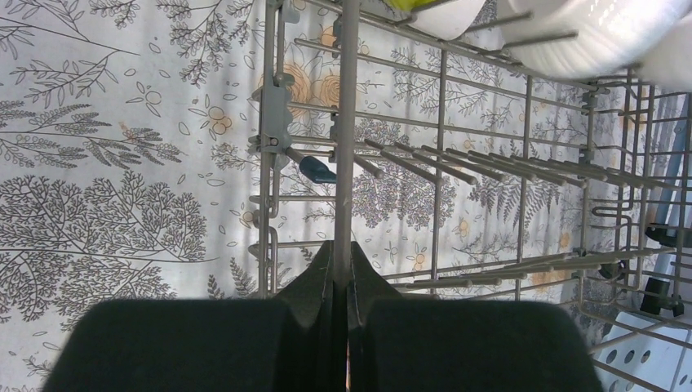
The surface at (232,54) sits 231 mm from the camera.
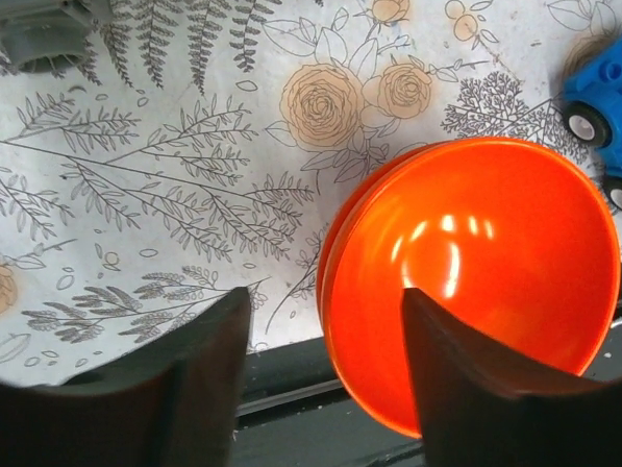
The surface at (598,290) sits 162 mm from the camera.
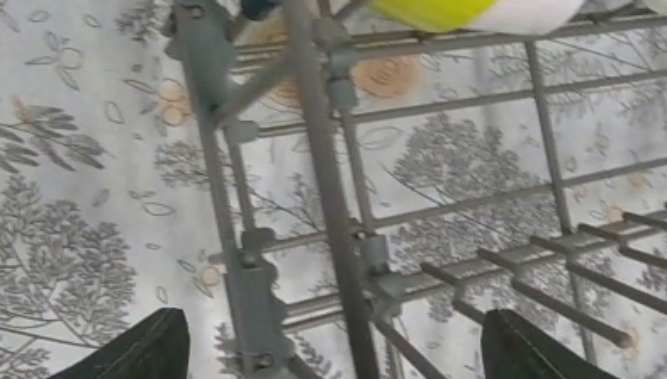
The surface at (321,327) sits 297 mm from the camera.
